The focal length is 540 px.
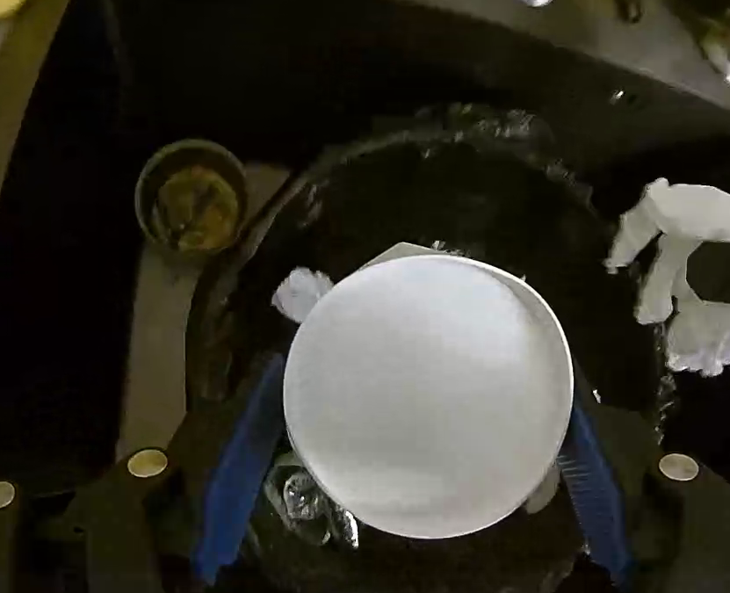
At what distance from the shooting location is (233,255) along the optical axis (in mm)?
228

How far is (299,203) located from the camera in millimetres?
256

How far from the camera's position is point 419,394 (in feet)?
0.308

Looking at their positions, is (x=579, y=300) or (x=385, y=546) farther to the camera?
(x=579, y=300)

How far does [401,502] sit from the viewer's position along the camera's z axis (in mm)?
91

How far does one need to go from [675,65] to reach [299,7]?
0.199m

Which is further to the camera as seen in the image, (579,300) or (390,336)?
(579,300)

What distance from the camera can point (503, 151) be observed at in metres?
0.269

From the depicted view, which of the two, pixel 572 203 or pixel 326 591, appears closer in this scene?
pixel 326 591

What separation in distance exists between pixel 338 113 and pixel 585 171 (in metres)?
0.170

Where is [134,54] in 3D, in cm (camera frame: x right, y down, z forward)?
(-12.3, -12.1, 24.4)

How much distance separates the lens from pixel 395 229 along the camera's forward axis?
1.052 feet

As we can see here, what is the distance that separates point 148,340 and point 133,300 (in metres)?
0.027

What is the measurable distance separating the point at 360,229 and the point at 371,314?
0.223 m

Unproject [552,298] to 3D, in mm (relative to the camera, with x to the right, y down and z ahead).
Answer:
(115, 3, 322)

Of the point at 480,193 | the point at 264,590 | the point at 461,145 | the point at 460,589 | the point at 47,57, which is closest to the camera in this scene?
the point at 47,57

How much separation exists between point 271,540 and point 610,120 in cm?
27.5

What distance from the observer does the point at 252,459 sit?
0.095 meters

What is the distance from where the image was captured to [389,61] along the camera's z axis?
0.245 metres

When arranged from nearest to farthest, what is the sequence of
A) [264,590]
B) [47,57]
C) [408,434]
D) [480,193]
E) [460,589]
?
[408,434]
[47,57]
[264,590]
[460,589]
[480,193]

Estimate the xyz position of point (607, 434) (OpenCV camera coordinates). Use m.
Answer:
(0.041, 0.025, 0.086)

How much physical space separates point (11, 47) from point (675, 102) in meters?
0.325

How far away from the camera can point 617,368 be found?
0.951ft
